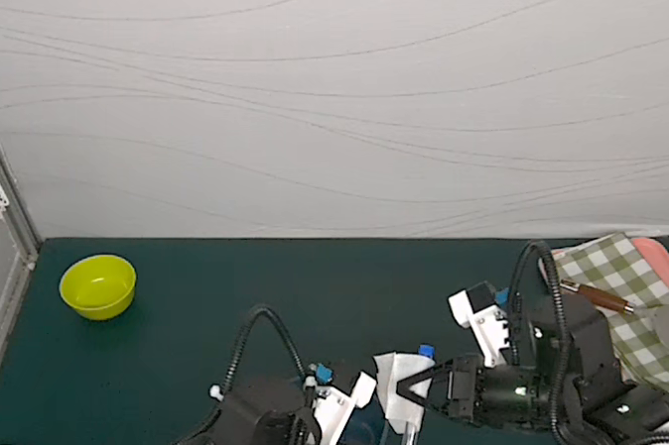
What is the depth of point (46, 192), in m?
1.188
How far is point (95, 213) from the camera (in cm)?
122.1
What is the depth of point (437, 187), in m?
1.208
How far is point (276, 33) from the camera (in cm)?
97.3
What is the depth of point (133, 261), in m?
1.144
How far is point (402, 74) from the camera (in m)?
1.045
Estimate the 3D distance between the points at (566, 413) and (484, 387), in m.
0.091
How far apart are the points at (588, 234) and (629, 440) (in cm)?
69.1
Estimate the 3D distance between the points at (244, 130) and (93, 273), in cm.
32.2
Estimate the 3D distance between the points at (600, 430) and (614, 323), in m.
0.550
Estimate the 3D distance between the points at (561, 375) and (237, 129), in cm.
66.6
